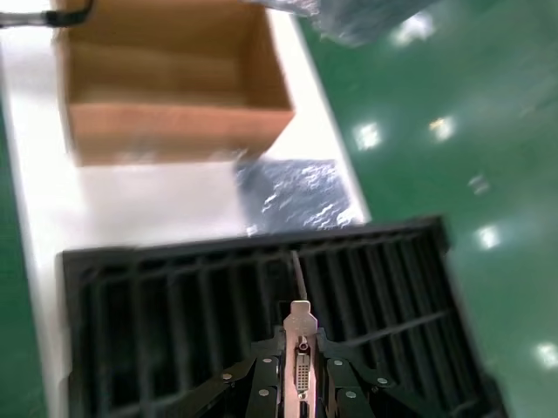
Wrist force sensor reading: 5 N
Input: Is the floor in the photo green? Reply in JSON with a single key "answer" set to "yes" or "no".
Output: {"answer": "yes"}
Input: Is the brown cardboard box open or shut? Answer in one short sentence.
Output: The cardboard box is open at the top.
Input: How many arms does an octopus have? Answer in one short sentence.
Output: An octopus has eight arms.
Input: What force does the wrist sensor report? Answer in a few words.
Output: 5 N
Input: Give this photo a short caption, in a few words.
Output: Gripper above a slatted black crate
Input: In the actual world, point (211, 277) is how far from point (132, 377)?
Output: 5.4 in
